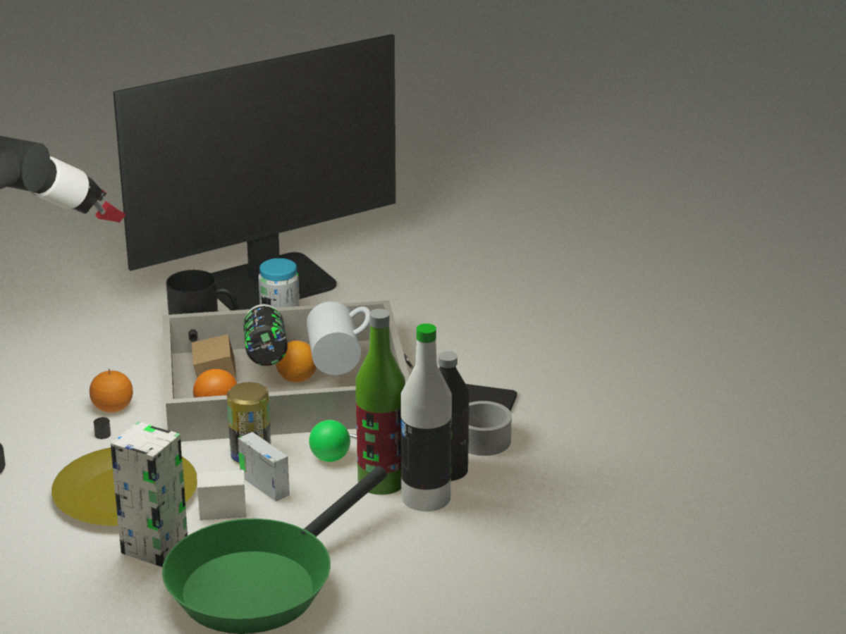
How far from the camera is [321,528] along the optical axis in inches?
106.58

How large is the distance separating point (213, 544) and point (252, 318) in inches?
20.95

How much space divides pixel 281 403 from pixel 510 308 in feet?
1.925

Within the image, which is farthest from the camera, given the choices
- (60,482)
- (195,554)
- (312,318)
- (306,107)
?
(306,107)

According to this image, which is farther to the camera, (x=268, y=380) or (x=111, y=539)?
(x=268, y=380)

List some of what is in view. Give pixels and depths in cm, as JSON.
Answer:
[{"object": "monitor", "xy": [256, 158], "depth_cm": 334.1}]

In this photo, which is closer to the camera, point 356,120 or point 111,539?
point 111,539

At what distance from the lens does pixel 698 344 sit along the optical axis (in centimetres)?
327.7

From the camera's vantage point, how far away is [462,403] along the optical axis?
9.288 feet

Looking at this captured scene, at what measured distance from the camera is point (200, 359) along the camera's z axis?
123.09 inches

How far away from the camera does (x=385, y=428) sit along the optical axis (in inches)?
110.20

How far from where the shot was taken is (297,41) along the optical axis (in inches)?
182.73

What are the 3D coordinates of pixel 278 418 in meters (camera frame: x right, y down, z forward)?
(-0.235, 0.166, 2.996)

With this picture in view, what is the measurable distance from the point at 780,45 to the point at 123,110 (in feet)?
6.756

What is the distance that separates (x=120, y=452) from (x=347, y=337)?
56.3 cm

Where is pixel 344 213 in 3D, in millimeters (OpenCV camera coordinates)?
(-150, -198, 3496)

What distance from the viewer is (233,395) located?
9.461 ft

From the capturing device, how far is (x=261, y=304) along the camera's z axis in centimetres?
318.8
